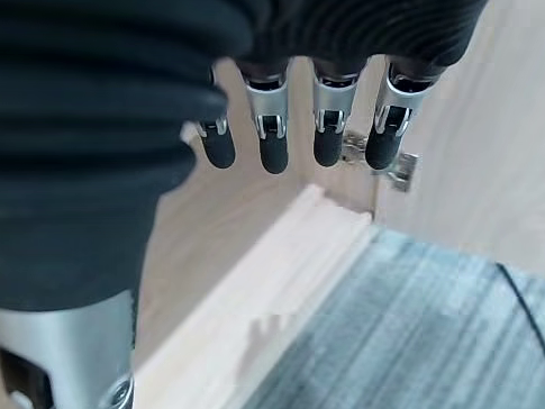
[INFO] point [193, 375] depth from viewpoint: 39.0cm
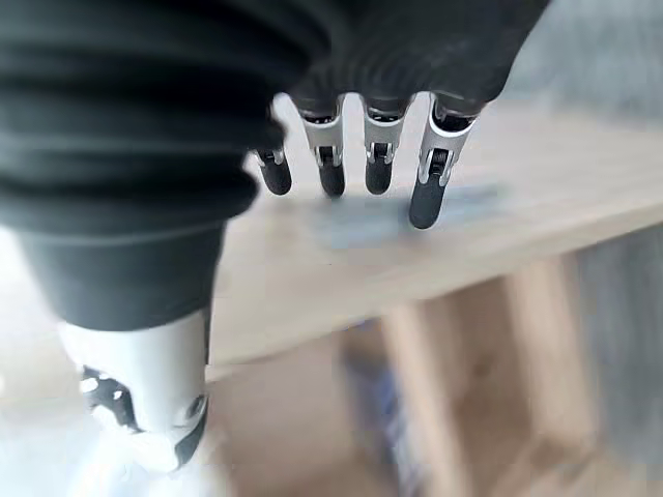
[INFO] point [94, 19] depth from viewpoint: 3.7cm
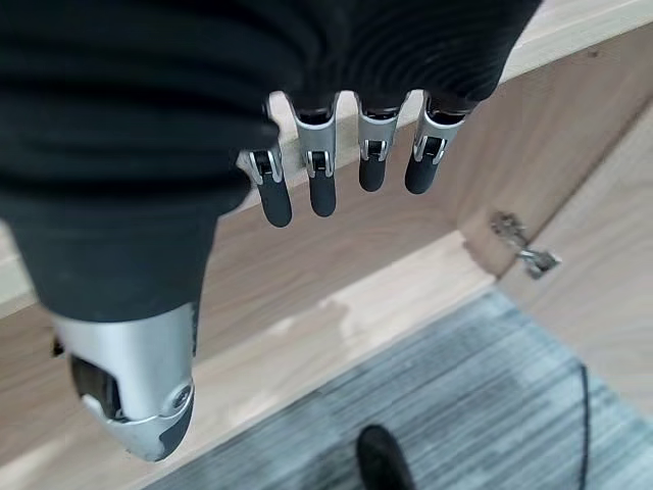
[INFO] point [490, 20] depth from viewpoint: 6.0cm
